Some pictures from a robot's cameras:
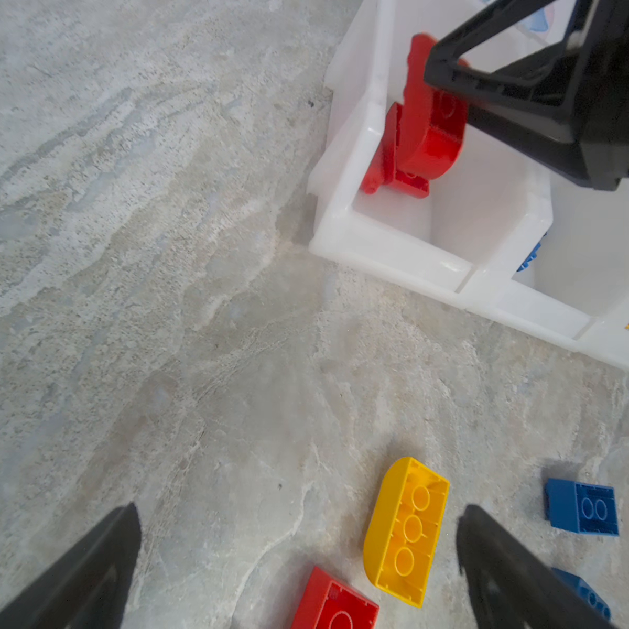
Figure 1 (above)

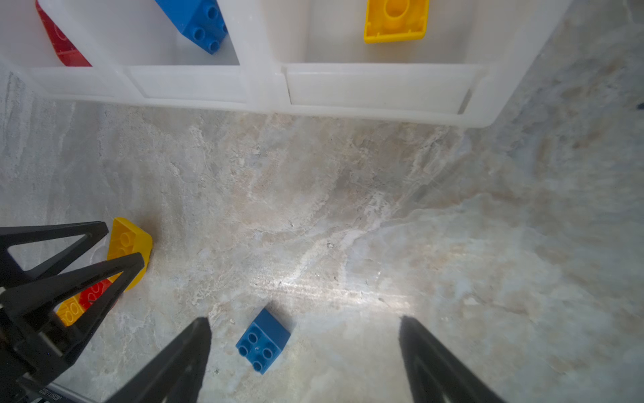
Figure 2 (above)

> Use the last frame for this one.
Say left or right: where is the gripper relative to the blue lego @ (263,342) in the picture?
right
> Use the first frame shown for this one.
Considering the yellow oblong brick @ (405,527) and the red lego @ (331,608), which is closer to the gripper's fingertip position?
red lego
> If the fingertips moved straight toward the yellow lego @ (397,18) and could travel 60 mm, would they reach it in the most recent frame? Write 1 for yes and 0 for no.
0
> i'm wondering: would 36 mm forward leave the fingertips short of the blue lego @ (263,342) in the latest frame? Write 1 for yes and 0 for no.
1
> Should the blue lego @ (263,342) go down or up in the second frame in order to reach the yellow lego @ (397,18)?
up
